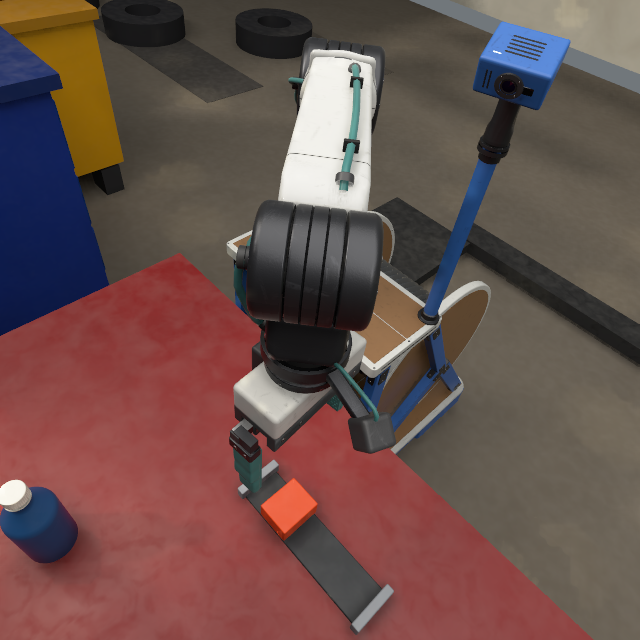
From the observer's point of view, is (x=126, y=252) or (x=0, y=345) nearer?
(x=0, y=345)

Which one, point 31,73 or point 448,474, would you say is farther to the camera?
point 448,474

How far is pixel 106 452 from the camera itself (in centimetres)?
71.1

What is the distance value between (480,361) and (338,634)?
173.2cm

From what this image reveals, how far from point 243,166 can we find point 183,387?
2.450 metres

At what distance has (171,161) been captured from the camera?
2.968 m

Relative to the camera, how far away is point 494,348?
2231 millimetres

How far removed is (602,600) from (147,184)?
2753mm

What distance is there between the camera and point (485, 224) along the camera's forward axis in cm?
284.6

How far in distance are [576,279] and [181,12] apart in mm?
3704

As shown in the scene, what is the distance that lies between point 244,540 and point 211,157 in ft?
9.059

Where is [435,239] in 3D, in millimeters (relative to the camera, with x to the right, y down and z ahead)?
(594, -414, 2581)

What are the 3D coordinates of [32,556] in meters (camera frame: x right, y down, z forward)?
(-0.339, 0.279, 0.591)

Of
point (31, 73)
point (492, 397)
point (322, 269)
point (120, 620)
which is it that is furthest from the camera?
point (492, 397)

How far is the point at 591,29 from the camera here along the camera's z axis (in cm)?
474.9

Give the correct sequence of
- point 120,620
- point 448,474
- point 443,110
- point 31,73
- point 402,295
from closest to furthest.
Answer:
point 120,620 < point 402,295 < point 31,73 < point 448,474 < point 443,110

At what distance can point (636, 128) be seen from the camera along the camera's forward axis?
12.677ft

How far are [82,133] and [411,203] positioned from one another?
5.770ft

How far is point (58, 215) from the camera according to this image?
1614 millimetres

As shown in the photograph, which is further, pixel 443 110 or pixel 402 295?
pixel 443 110

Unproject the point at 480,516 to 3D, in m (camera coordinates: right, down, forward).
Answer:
(0.549, 0.673, 1.717)

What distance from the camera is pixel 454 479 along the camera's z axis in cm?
179.9

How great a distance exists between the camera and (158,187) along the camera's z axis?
9.142 feet
